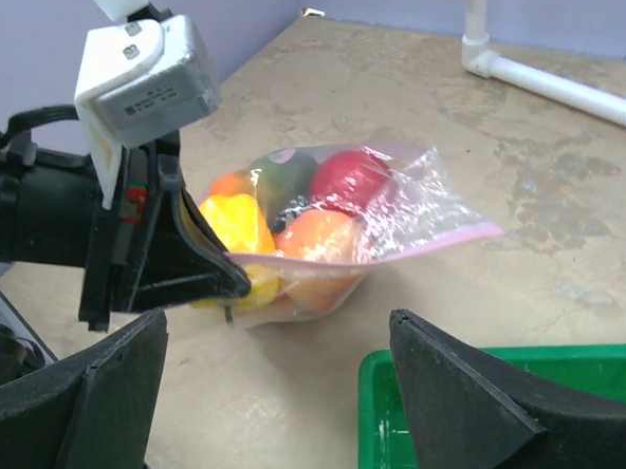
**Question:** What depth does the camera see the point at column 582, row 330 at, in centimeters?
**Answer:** Around 40.0 cm.

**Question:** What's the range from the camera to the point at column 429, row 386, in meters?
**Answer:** Approximately 0.112 m.

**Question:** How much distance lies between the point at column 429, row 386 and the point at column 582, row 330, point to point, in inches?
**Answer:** That's roughly 13.9 in.

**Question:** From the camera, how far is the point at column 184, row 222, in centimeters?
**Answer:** I'd say 22.9 cm.

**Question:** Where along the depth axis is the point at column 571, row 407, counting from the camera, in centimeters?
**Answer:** I'd estimate 7.3 cm.

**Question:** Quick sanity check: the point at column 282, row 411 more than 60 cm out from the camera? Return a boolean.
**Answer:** False

